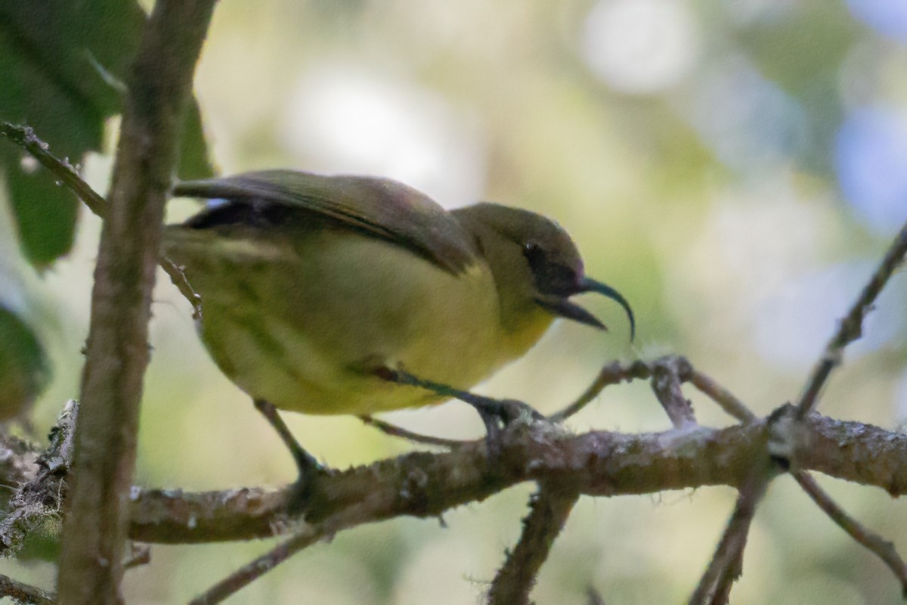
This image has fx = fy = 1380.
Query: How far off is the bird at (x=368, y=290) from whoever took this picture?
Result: 0.283 metres.
